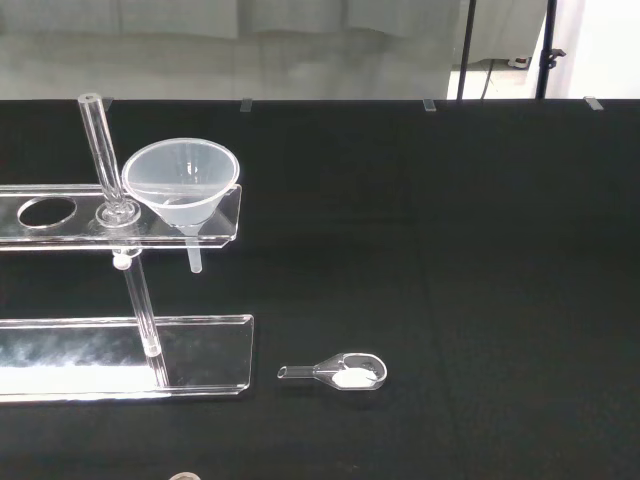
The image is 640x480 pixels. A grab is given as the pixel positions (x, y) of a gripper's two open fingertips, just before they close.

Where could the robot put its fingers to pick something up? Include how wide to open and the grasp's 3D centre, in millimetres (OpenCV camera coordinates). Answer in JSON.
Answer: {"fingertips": [[344, 398], [357, 344]], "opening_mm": 67, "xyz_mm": [28, 129, 606]}

